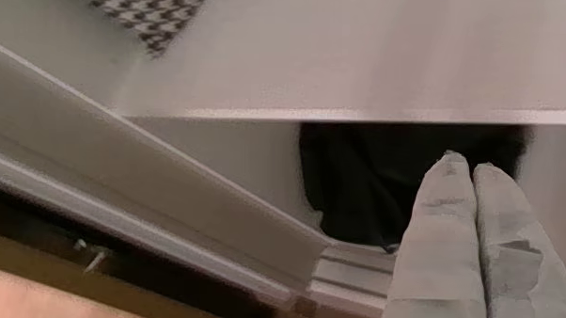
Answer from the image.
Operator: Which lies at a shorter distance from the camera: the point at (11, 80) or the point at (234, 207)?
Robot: the point at (11, 80)
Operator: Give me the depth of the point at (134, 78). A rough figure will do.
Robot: 85 cm
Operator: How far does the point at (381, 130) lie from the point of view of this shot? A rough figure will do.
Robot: 96 cm
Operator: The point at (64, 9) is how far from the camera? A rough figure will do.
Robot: 83 cm
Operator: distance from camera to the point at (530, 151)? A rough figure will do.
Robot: 90 cm
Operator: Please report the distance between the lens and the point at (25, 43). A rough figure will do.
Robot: 80 cm
